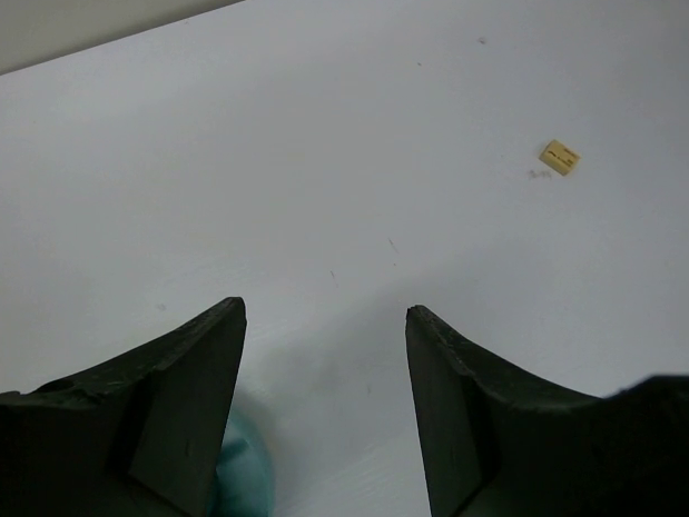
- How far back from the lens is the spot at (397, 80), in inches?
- Its depth is about 18.3 in.
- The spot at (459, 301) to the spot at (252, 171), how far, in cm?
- They're about 23.2 cm apart.
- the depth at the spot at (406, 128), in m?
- Depth: 0.450 m.
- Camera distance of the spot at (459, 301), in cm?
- The depth is 40.6 cm.
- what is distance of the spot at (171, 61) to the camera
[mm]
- 446 mm or so.
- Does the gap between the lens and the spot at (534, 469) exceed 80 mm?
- No.
